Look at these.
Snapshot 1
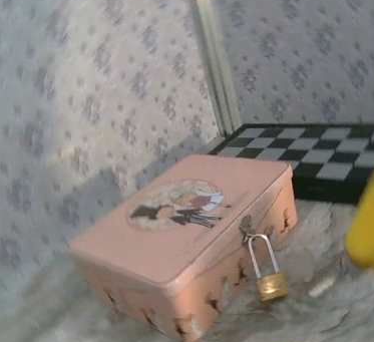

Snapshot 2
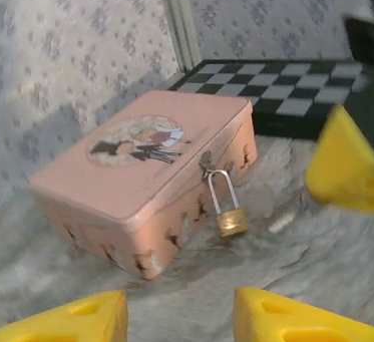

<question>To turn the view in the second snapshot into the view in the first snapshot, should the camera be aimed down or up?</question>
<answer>Up</answer>
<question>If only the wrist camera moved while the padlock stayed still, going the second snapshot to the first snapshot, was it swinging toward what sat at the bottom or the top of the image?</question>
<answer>The top</answer>
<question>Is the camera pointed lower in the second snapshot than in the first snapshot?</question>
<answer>Yes</answer>
